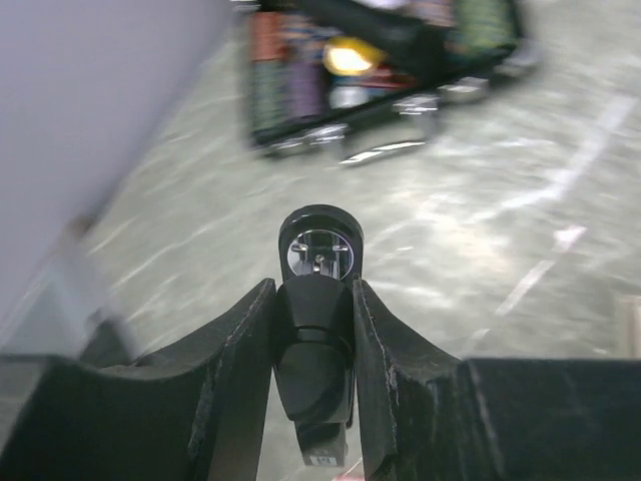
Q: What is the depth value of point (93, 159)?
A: 58.7 centimetres
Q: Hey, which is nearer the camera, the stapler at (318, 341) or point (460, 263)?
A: the stapler at (318, 341)
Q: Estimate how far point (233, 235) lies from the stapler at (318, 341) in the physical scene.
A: 37.8 centimetres
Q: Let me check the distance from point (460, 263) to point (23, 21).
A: 53.6 centimetres
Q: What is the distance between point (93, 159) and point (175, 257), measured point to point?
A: 21.9 centimetres
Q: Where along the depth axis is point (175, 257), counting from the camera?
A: 51.8 centimetres
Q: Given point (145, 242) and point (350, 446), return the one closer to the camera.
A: point (350, 446)
